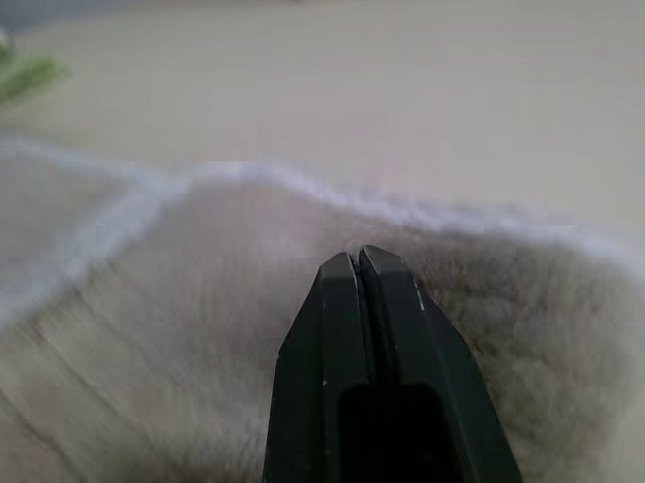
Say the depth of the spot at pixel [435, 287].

roughly 9.1 cm

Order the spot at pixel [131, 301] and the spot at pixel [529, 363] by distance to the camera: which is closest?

the spot at pixel [529, 363]

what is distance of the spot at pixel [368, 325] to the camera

roughly 7.2 cm

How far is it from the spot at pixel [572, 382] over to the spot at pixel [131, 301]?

roughly 9.6 cm

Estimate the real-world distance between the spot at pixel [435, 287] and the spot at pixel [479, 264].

roughly 1.1 cm

